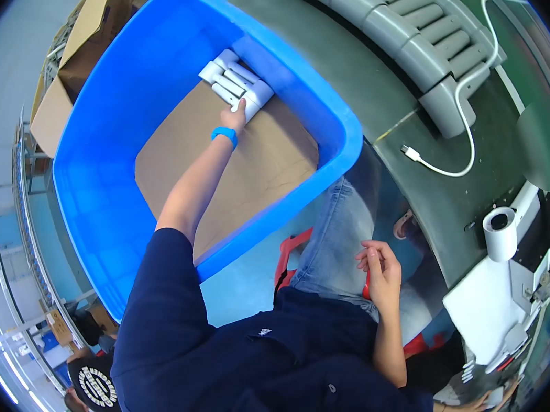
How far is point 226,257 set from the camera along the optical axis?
23.6cm

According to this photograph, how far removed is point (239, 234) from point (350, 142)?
15.1 centimetres

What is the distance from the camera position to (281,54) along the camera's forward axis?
180 millimetres

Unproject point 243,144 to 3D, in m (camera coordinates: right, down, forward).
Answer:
(-0.080, -0.161, 0.531)

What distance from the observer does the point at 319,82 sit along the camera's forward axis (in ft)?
0.58

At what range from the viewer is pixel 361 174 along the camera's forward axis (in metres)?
0.43

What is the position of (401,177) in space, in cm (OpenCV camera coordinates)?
(14.9, -3.3, 21.6)

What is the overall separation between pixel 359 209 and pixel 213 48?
1.811ft

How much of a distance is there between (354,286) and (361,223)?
0.464 ft

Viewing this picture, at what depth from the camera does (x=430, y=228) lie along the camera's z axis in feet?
0.70

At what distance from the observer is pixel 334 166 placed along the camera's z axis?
0.628 feet

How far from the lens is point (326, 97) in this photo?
179 mm

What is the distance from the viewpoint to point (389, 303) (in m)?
0.27

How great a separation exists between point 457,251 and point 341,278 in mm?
262

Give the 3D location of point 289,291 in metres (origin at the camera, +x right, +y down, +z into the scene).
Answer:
(0.034, 0.199, 0.464)

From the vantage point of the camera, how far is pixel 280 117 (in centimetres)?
50.4
